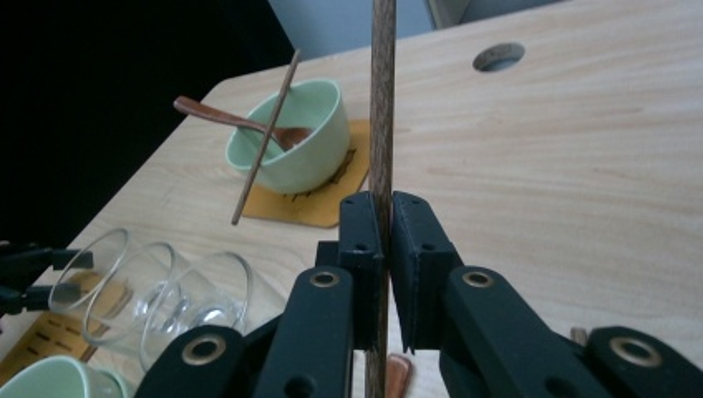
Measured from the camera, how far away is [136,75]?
138.8 centimetres

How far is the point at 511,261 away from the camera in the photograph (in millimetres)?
221

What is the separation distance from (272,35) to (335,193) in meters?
1.476

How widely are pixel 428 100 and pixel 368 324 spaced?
32.6 cm

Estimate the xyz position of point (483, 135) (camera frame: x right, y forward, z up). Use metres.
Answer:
(0.112, 0.302, 0.053)

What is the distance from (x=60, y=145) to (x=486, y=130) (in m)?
1.442

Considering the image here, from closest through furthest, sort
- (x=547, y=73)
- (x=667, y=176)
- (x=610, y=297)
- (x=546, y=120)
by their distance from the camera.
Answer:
(x=610, y=297), (x=667, y=176), (x=546, y=120), (x=547, y=73)

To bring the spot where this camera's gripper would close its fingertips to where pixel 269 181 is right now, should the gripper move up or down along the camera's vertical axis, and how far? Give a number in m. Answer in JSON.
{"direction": "up", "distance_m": 0.021}

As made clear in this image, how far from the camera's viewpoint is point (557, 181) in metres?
0.242

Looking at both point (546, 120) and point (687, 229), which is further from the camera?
point (546, 120)

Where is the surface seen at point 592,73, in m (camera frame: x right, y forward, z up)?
(0.198, 0.291, 0.102)

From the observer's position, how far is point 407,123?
35.9cm

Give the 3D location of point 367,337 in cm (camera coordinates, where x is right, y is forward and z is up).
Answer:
(0.4, 7.8, -3.0)

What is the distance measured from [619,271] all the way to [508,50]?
0.876 feet

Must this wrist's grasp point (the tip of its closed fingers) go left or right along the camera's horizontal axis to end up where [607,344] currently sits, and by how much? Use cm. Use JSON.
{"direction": "right", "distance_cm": 3.1}

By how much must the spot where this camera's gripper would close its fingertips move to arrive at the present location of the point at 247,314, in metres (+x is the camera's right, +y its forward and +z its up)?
(-0.060, 0.066, -0.051)

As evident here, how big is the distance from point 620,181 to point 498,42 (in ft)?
0.721

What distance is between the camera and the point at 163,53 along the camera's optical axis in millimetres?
1452

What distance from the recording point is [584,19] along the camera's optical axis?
341 millimetres

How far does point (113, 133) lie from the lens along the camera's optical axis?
4.422ft

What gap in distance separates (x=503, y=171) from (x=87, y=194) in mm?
1494

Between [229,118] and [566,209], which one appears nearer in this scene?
[566,209]

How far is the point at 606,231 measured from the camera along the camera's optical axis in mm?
207

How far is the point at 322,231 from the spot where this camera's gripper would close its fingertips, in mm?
204

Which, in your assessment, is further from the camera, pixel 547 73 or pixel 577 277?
pixel 547 73

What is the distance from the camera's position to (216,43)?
5.314 feet

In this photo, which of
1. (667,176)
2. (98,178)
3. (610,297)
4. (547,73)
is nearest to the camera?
(610,297)
